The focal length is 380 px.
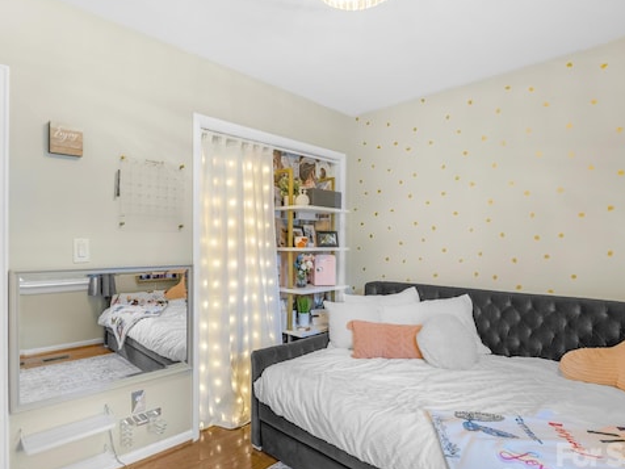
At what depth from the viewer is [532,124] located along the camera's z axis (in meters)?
2.95

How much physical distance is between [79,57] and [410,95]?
2573mm

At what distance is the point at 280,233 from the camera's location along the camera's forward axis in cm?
339

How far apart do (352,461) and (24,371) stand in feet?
5.56

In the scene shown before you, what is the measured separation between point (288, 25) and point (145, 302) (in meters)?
1.89

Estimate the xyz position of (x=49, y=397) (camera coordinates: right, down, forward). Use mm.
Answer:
(-1380, 853, 1863)

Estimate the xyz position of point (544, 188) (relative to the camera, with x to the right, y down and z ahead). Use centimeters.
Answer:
(160, -32, 289)

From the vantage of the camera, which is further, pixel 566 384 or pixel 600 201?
pixel 600 201

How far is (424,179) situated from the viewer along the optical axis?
3460 mm

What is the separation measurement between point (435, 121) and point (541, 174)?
36.6 inches

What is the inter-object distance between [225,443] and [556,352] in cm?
222

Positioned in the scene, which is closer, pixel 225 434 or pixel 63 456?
pixel 63 456

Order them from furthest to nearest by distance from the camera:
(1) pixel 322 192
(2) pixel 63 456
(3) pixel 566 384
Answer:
(1) pixel 322 192, (3) pixel 566 384, (2) pixel 63 456

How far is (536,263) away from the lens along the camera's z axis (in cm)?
292

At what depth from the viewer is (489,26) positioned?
7.98 ft

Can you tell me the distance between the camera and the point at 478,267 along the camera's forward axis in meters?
3.17

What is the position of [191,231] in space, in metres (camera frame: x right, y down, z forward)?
(-0.83, -0.02, 2.53)

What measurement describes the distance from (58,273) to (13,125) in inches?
30.4

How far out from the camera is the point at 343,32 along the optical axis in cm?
240

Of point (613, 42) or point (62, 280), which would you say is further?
point (613, 42)

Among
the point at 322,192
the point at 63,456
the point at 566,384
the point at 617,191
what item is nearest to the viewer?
the point at 63,456

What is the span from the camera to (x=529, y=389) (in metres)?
2.16

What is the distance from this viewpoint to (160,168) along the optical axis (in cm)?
236
